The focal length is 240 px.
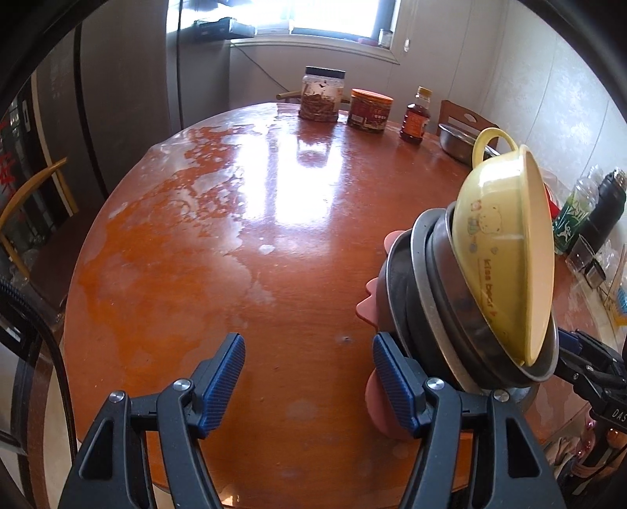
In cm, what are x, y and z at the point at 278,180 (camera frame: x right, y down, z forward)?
(-4.1, -11.5, 28.1)

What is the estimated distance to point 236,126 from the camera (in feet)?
1.369

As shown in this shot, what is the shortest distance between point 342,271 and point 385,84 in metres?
1.393

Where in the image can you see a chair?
[31,219]

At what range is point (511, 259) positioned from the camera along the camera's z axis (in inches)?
2.48

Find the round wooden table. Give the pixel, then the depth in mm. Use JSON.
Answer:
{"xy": [220, 251], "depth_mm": 197}

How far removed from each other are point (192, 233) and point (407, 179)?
0.320m

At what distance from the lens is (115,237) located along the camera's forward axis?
191 mm

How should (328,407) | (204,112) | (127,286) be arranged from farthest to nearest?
(204,112) → (127,286) → (328,407)

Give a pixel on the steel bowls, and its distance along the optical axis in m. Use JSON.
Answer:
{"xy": [424, 283], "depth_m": 0.099}

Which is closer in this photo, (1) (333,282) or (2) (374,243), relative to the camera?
(1) (333,282)

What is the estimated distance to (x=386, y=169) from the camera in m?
0.353

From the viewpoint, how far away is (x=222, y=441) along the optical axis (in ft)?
0.352

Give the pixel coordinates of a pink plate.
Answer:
[368,302]

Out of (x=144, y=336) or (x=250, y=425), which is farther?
(x=144, y=336)

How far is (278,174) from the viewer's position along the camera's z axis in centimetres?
29.3

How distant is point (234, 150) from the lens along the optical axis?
0.333 meters

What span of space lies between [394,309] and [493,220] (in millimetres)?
62

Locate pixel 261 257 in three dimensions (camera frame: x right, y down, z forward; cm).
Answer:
(-4.1, -1.4, 19.9)

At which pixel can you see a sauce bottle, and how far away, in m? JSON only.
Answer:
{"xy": [415, 118], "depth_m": 0.443}

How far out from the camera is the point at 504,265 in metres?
0.066

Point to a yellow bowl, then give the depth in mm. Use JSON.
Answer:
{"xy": [498, 243], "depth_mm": 68}

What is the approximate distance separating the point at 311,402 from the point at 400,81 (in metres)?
1.533
